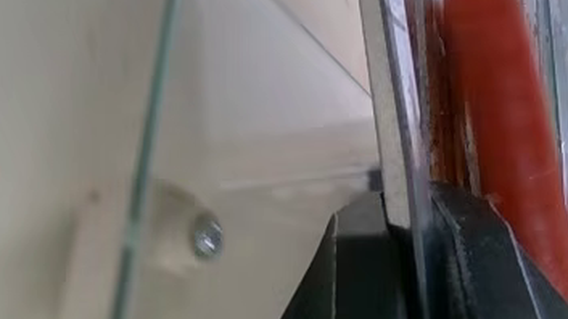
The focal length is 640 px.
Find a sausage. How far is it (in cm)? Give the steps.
Pixel: (504, 105)
Edge pixels: (474, 151), (554, 134)
Size in the image = √((554 − 474)² + (151 − 134)²) = 82 px
Real size ≈ 1.5 cm
Depth = focal length × real size / size in the image = 640 × 1.5 / 82 = 11.7 cm
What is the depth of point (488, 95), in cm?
10.8
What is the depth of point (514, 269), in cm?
6.7
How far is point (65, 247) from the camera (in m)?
0.16
